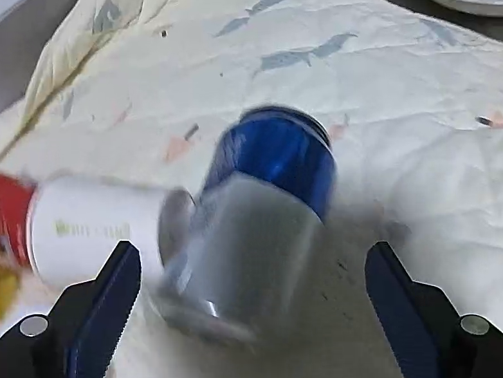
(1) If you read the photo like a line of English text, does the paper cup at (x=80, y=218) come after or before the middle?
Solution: before
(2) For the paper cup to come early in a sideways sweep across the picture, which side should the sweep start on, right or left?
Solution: left
